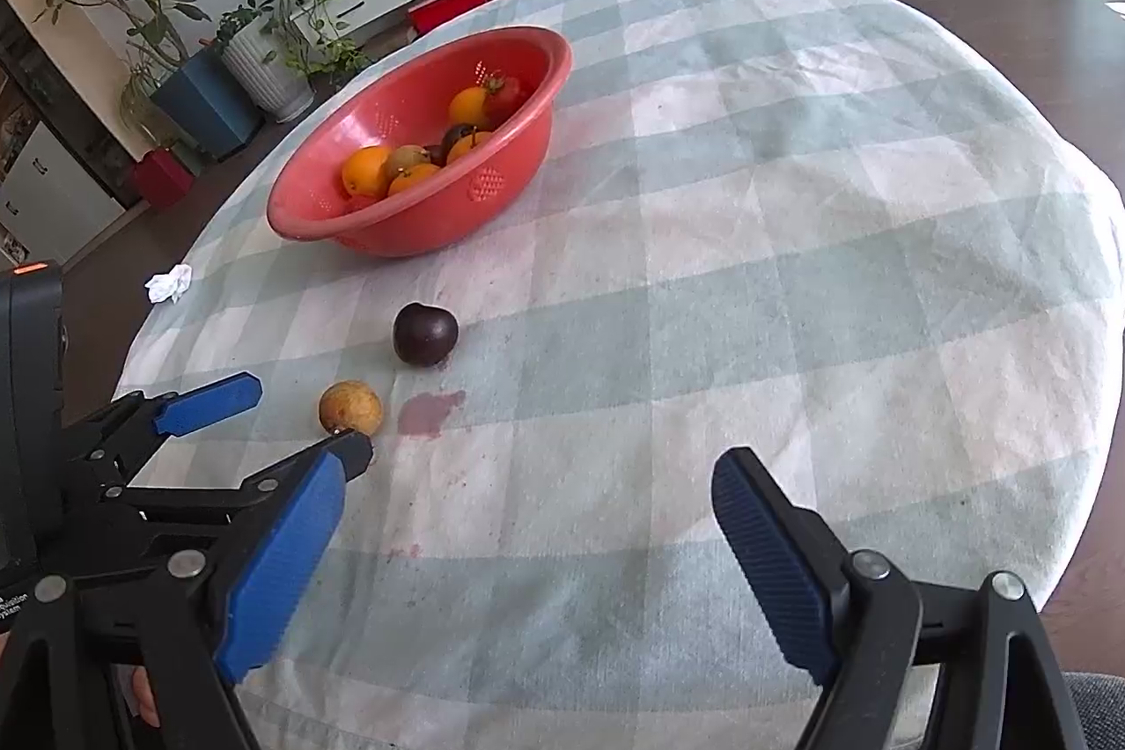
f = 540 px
With the gripper opened to 0.05 meters, will the dark purple fruit at pixel [423, 331] fit between the fingers? Answer yes or no.
yes
The white tissue at pixel [164, 288] from the yellow-brown round fruit at pixel [349, 403], distance? Reply in plain English.
About 0.32 meters.
